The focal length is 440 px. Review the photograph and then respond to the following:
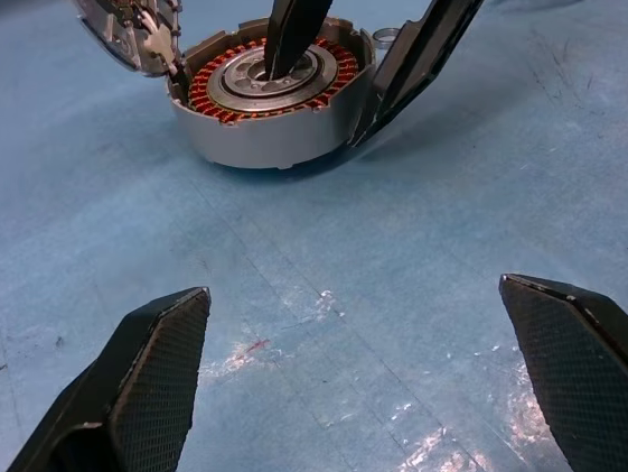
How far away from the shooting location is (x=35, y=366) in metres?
0.153

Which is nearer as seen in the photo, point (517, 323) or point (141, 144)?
point (517, 323)

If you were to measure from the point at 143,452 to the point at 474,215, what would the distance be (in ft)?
0.462

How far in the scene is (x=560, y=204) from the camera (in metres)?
0.169

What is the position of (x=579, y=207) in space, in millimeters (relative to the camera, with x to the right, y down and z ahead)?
(100, -11, 166)

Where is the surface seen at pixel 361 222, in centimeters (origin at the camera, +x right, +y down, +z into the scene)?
(1.9, -0.5, 17.5)

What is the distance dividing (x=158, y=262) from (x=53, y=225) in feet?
0.213

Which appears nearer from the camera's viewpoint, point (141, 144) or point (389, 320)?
point (389, 320)

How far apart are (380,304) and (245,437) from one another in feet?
0.195

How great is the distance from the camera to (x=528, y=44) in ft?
0.816

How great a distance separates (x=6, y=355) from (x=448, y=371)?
0.503 feet

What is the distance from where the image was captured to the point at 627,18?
250 millimetres

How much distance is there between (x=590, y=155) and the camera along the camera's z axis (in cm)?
18.4

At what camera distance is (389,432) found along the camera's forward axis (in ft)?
0.403

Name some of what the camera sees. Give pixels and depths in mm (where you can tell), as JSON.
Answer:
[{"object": "tiny thin ring", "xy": [385, 39]}, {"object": "motor housing", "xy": [246, 135], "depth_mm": 185}]

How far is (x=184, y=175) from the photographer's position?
21.2 centimetres

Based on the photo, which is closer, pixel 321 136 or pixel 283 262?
pixel 283 262

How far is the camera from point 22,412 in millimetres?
142
